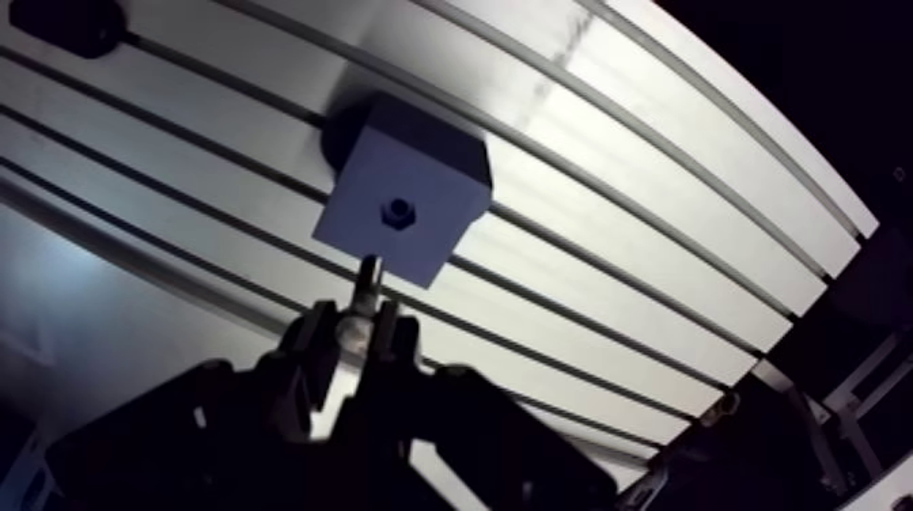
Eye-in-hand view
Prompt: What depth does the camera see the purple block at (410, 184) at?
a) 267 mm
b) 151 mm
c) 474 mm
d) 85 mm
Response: a

